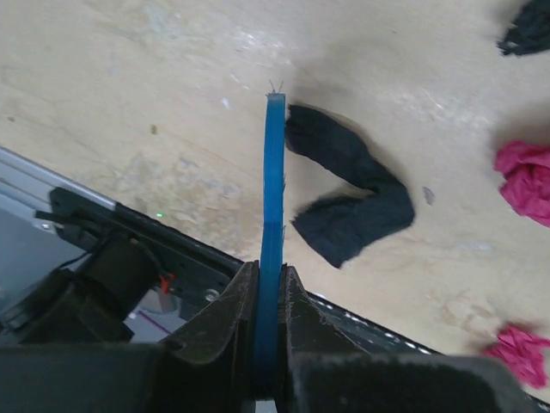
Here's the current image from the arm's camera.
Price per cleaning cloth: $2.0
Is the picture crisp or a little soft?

A little soft

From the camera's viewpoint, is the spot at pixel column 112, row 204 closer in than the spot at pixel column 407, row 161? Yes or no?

no

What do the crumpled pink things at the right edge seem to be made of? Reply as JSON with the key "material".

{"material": "fabric"}

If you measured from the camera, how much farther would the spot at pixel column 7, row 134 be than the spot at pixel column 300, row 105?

123 mm

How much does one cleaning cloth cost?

$2.0

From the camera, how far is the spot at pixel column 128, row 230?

353 mm

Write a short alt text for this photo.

Gripper above crumpled cloths on a pale surface

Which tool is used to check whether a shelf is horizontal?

A spirit level

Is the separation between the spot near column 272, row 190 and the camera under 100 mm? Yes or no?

no

